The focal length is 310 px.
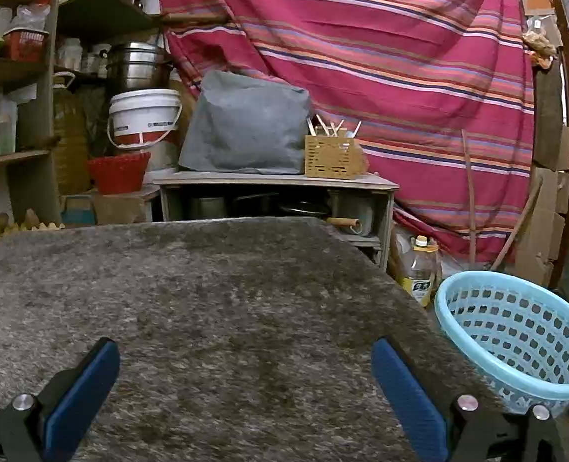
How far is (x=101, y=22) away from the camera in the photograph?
923mm

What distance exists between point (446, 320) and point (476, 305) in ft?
0.567

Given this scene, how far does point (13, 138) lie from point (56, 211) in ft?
0.984

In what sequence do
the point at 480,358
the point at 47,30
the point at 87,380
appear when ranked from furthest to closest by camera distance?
the point at 47,30 → the point at 480,358 → the point at 87,380

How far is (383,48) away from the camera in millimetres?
1148

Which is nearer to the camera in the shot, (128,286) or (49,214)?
(128,286)

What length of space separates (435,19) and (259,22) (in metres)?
0.818

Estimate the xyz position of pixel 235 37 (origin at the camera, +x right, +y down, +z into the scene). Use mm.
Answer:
(-186, -844, 1135)

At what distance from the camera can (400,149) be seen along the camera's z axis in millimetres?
1268

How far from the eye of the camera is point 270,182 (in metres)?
0.911

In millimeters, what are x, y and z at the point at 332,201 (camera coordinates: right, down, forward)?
(180, -109, 1127)

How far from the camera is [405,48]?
1.140m

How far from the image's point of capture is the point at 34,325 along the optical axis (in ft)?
0.792

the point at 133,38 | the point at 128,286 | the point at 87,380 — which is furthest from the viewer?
the point at 133,38

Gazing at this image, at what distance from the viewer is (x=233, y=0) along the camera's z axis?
1073mm

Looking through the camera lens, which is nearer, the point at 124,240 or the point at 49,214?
the point at 124,240

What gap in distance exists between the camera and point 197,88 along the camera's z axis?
1.251m

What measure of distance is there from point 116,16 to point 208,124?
0.671 m

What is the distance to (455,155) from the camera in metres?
1.277

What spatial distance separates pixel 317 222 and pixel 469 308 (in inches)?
13.05

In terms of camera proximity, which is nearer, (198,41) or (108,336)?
(108,336)

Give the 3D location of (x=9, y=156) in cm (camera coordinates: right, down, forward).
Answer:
(-75.2, -22.7, 58.1)

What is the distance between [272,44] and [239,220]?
932 millimetres
